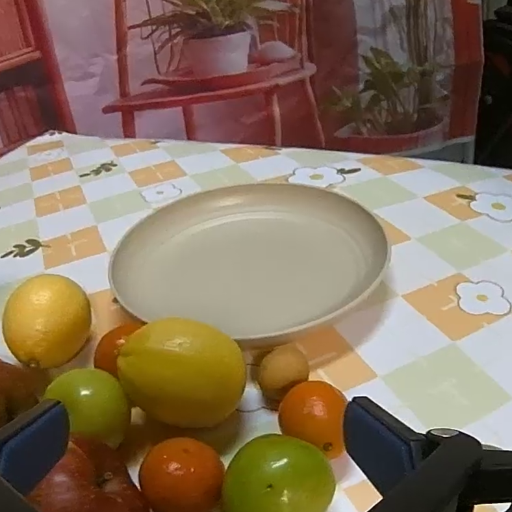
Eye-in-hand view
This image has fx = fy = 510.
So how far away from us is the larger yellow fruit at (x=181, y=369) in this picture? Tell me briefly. Close to 0.239 m.
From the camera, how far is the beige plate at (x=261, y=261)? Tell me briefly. About 0.376 m.
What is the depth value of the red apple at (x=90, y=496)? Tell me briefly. 0.183 m or so.
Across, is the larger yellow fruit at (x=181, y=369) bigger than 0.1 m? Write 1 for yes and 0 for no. 0
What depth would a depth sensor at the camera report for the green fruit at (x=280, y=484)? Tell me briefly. About 0.185 m.
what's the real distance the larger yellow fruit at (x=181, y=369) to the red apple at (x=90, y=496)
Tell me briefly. About 0.077 m apart.
